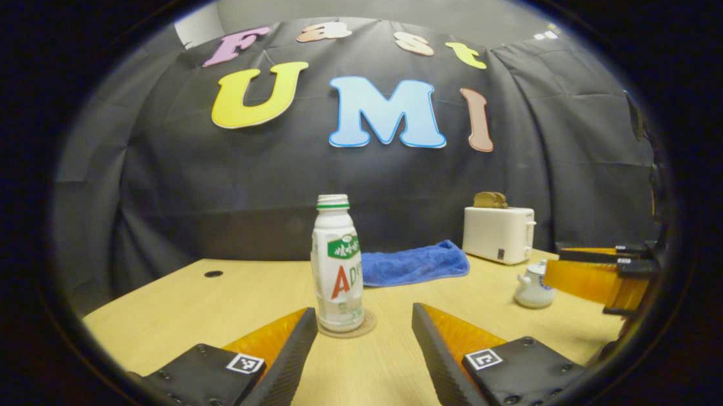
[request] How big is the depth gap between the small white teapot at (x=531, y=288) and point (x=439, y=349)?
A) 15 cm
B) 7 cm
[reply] A
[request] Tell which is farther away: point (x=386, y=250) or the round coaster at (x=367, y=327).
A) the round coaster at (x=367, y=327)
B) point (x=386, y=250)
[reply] B
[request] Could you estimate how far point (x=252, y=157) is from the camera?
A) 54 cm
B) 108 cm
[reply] A
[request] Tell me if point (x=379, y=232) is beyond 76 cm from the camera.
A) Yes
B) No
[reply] B
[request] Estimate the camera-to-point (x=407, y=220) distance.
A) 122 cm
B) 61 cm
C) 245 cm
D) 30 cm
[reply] B
